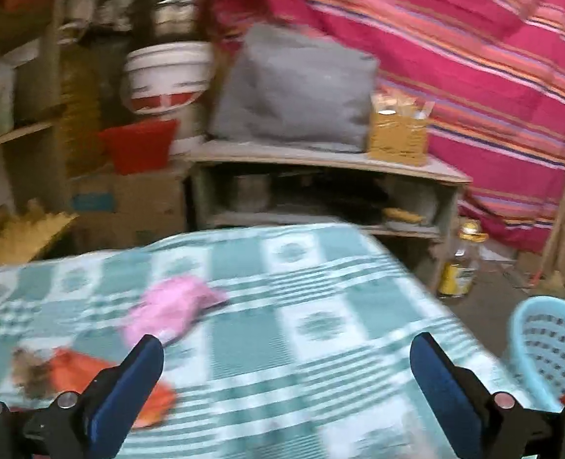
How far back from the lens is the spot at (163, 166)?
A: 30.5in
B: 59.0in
A
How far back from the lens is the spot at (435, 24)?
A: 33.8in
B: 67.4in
A
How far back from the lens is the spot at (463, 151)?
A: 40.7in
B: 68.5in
A
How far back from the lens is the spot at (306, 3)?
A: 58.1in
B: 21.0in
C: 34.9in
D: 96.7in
C
